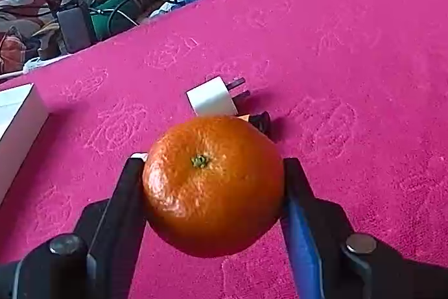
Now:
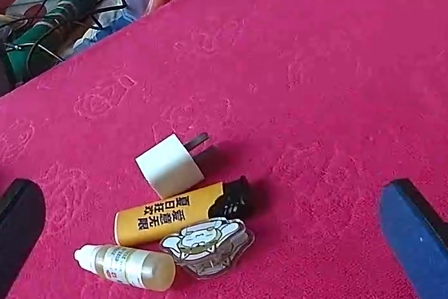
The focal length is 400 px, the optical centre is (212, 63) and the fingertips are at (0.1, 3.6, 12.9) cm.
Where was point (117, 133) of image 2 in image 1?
[176, 79]
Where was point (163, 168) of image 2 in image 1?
[207, 100]
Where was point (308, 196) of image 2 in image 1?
[313, 132]
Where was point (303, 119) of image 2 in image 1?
[322, 78]
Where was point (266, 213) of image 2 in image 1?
[278, 140]
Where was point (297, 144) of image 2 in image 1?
[313, 96]
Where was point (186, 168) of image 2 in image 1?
[224, 101]
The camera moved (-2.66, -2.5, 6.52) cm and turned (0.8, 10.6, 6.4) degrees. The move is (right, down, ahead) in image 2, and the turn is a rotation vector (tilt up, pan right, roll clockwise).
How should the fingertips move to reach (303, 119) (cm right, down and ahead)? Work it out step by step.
Match in image 1: (322, 78)
Lens distortion: small
With the camera's turn undone = (322, 78) rotated by (-0.8, -10.6, -6.4) degrees = (247, 75)
Shift in x = 247 - 303 = -56 px
Pixels from centre = 247 - 212 = 35 px
Depth = (focal length · move right - pixels from centre · move ahead) / shift = (400 · (-2.66) - 35 · 6.52) / (-56) = (-1064 - 228.2) / (-56) = -1292.2 / (-56) = 23.1 cm
Right of the camera ≈ 5.4 cm
Down from the camera ≈ 3.3 cm
Offset = (right, down, depth) - fingertips = (5.4, 3.3, 23.1) - (0.1, 3.6, 12.9) = (5.3, -0.3, 10.2) cm
Between the fingers? no
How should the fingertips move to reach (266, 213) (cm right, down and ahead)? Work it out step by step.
Match in image 1: (278, 140)
Lens distortion: too large to triangulate
Depth ≈ 19.6 cm
Right of the camera ≈ 2.8 cm
Down from the camera ≈ 7.7 cm
Offset = (right, down, depth) - fingertips = (2.8, 7.7, 19.6) - (0.1, 3.6, 12.9) = (2.7, 4.1, 6.7) cm
Between the fingers? no
